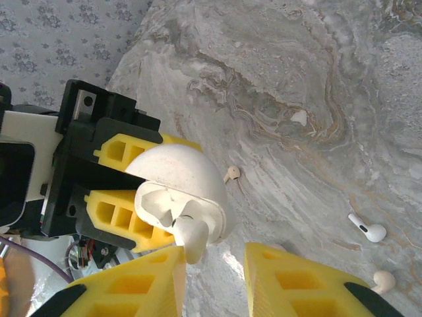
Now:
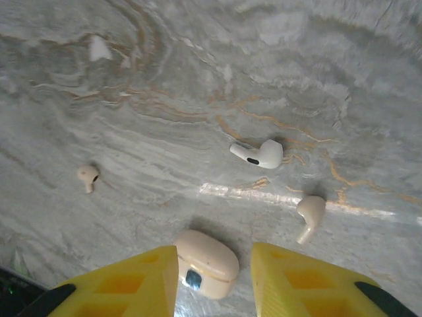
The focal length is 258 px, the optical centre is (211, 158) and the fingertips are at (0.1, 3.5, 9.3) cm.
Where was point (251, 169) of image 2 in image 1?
[353, 235]
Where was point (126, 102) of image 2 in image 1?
[295, 152]
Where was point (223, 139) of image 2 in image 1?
[345, 207]
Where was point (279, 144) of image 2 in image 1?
[385, 230]
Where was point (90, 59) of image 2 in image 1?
[290, 118]
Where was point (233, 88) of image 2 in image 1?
[372, 184]
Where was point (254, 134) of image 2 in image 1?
[370, 216]
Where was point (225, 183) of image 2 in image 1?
[328, 233]
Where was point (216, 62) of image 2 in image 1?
[372, 166]
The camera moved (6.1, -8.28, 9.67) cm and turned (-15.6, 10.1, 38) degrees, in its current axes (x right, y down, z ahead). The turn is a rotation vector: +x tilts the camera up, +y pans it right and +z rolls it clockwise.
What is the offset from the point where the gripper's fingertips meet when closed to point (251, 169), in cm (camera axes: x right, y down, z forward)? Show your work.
Same point in image 1: (353, 235)
Lens distortion: small
Corrected for the turn = (353, 235) rotated by (15.6, -10.1, -38) degrees = (295, 83)
Disparity in y = 83 - 169 = -86 px
Pixels from centre = 83 - 158 = -75 px
Depth = (focal length × move down - pixels from centre × move ahead) / disparity = (258 × (-8.28) - (-75) × 9.67) / (-86) = (-2136.24 - (-725.25)) / (-86) = -1410.99 / (-86) = 16.4 cm
Right of the camera = (x - centre x) × depth / focal length = (251 - 211) × 16.4 / 258 = 2.5 cm
Down from the camera = (y - centre y) × depth / focal length = (169 - 158) × 16.4 / 258 = 0.7 cm
From the fingertips = (right, down, depth) - fingertips = (2.5, 0.7, 16.4) - (0.1, 3.5, 9.3) = (2.4, -2.8, 7.1) cm
Between the fingers? no
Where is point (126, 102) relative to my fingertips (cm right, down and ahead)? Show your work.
Same point in image 1: (295, 152)
Lens distortion: small
Corrected for the turn = (295, 152) rotated by (15.6, -10.1, -38) degrees = (209, 47)
Disparity in x = 209 - 126 = 83 px
Pixels from centre = 209 - 211 = -2 px
Depth = (focal length × move right - pixels from centre × move ahead) / disparity = (258 × 6.1 - (-2) × 9.67) / 83 = (1573.8 - (-19.34)) / 83 = 1593.14 / 83 = 19.2 cm
Right of the camera = (x - centre x) × depth / focal length = (126 - 211) × 19.2 / 258 = -6.3 cm
Down from the camera = (y - centre y) × depth / focal length = (102 - 158) × 19.2 / 258 = -4.2 cm
From the fingertips = (right, down, depth) - fingertips = (-6.3, -4.2, 19.2) - (0.1, 3.5, 9.3) = (-6.4, -7.7, 9.9) cm
Between the fingers? no
